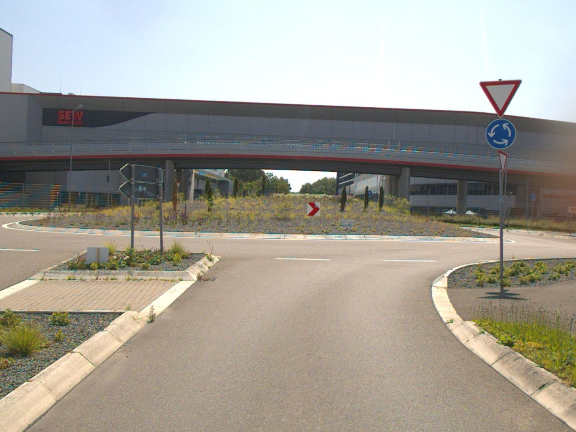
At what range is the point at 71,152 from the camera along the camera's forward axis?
70.1m

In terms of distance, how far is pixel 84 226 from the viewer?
29803 millimetres

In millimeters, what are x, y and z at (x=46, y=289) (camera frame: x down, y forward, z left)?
(1161, 11250, 4006)

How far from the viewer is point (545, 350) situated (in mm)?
6244

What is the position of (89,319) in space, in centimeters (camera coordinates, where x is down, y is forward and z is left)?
(117, 805, 236)

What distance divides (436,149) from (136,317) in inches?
2520

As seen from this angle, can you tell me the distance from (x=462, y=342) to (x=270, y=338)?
7.02 feet

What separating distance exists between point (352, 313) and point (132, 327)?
3.09 meters

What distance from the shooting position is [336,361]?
21.7 feet

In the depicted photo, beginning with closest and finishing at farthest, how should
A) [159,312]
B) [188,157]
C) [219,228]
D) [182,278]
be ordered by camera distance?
[159,312] → [182,278] → [219,228] → [188,157]

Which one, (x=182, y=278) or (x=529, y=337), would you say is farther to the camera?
(x=182, y=278)

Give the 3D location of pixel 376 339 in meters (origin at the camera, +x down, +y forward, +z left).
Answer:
(1.32, 7.63, -1.00)

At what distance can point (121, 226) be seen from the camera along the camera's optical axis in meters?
27.8

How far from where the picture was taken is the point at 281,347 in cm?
721

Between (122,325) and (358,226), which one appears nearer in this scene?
(122,325)

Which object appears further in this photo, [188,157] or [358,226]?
[188,157]

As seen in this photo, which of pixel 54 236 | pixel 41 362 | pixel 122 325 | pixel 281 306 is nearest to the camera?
pixel 41 362

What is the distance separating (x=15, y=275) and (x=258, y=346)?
7782 mm

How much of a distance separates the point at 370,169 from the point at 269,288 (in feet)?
200

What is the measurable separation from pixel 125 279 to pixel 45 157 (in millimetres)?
61925

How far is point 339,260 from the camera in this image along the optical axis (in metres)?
17.5

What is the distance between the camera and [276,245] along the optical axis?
21.6 meters

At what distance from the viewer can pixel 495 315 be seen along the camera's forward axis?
8235 mm
